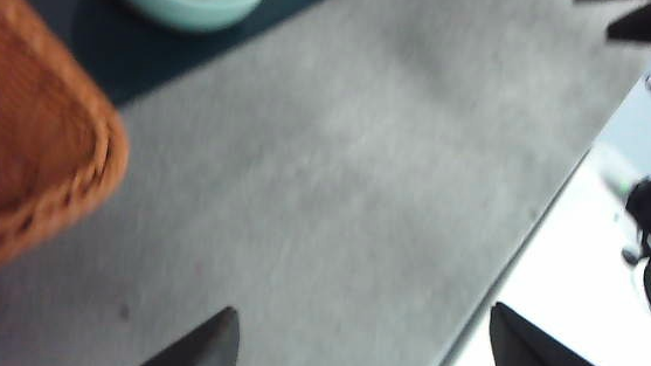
Question: If an object at the centre and the teal-green bowl at (182, 9) were listed from right to left, would the teal-green bowl at (182, 9) be listed after or before the centre object?
Answer: after

Question: Is the strip of image to the left of the brown wicker basket at (57, 147) wider than the strip to its right?
Answer: no

